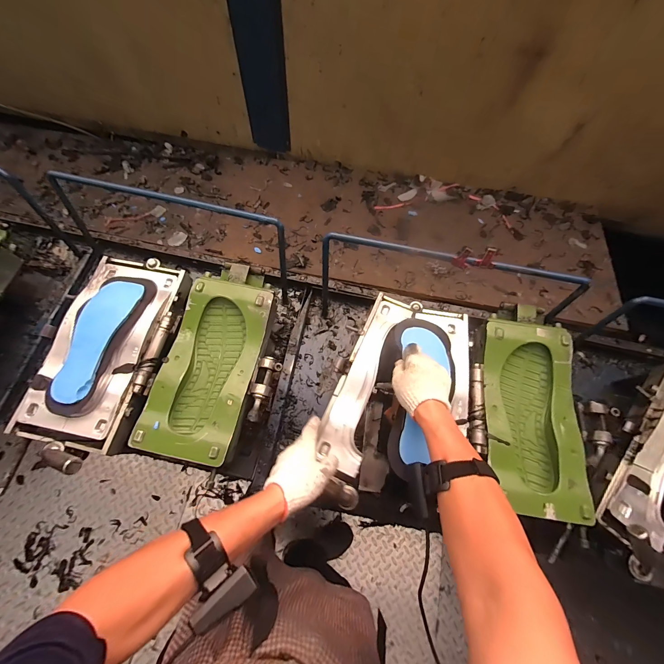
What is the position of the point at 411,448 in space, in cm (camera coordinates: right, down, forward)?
(13.6, 19.7, 50.8)

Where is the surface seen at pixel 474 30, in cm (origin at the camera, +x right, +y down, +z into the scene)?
(33.6, -71.1, 70.4)

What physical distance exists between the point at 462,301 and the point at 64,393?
0.934 m

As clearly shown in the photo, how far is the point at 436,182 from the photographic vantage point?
3.564 feet

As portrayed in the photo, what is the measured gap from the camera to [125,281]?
0.661m

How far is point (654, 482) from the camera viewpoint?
0.550m

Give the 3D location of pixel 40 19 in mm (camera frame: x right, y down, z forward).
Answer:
(-970, -1040, 993)

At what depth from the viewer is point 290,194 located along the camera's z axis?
103.5cm

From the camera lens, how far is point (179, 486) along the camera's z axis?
1.340m

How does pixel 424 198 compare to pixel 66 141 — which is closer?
pixel 424 198

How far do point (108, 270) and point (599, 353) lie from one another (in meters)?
1.288

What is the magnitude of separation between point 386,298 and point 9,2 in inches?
58.36

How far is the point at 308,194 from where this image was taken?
3.368 ft

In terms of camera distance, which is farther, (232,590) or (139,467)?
(139,467)

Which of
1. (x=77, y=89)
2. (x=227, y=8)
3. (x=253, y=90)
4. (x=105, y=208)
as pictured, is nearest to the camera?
(x=227, y=8)

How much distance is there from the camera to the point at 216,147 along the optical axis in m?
1.162

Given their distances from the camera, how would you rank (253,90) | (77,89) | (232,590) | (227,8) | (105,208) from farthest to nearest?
(77,89) > (105,208) > (253,90) > (227,8) > (232,590)

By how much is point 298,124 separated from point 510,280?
2.801 feet

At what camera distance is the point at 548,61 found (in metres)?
0.722

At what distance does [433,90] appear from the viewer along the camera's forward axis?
83.0cm

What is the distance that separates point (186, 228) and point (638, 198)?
1770mm

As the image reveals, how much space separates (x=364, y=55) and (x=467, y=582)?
1115mm
